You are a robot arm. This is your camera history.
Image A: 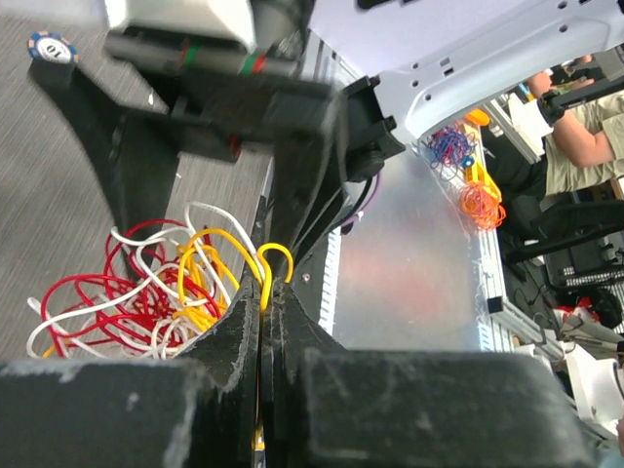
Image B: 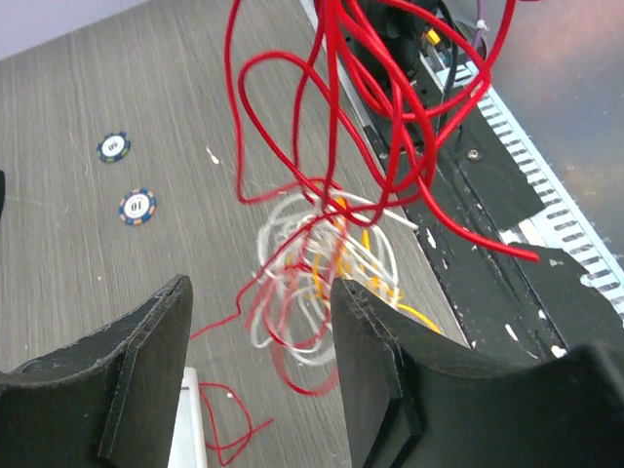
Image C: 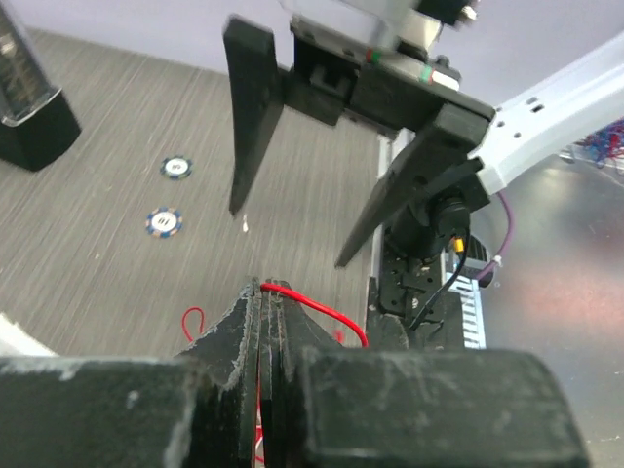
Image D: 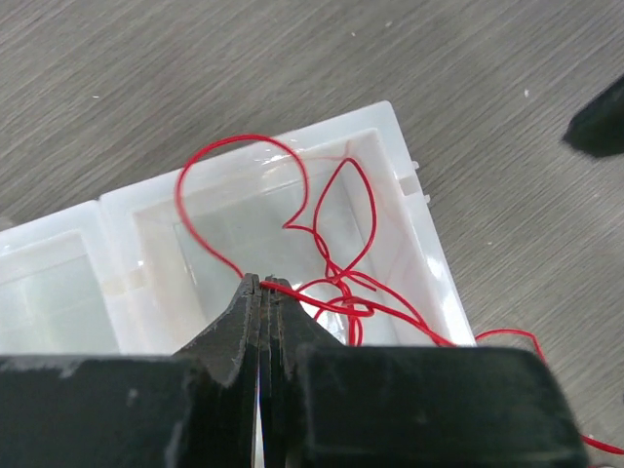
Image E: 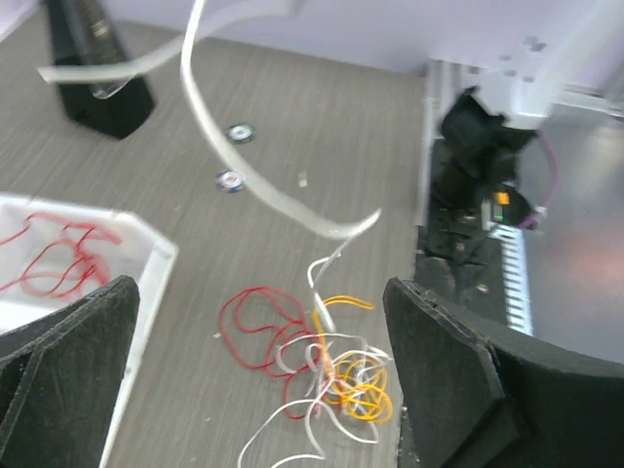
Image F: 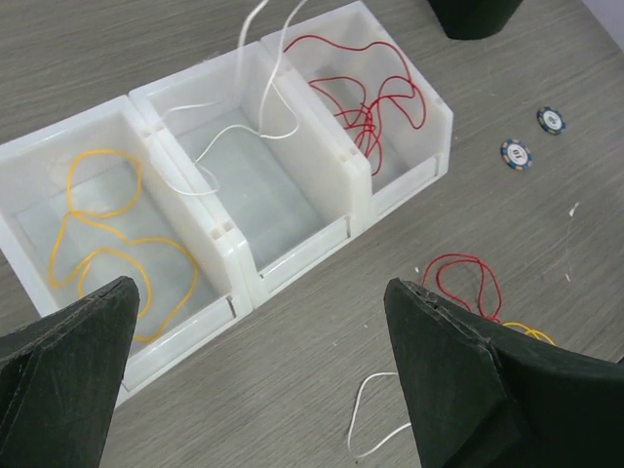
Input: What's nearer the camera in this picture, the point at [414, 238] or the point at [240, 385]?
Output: the point at [240, 385]
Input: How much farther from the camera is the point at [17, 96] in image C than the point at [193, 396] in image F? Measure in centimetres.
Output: 10.5 cm
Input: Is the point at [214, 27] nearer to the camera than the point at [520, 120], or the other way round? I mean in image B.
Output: the point at [520, 120]
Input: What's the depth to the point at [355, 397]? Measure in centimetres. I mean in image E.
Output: 39.9 cm
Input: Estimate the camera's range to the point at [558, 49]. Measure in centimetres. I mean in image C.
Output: 61.9 cm
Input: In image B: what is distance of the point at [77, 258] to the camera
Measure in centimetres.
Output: 40.3 cm
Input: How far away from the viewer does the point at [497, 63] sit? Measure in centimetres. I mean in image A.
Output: 36.9 cm
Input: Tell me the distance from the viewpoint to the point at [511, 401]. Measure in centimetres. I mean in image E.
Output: 7.8 cm
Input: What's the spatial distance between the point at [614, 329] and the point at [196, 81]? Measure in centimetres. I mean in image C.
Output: 63.8 cm
